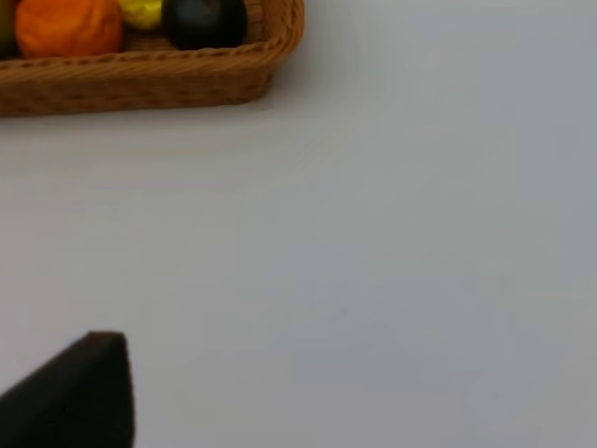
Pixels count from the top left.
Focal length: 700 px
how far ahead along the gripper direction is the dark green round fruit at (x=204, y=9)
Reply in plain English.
Looks like 423mm.
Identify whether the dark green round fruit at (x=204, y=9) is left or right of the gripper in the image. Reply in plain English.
Left for the dark green round fruit at (x=204, y=9).
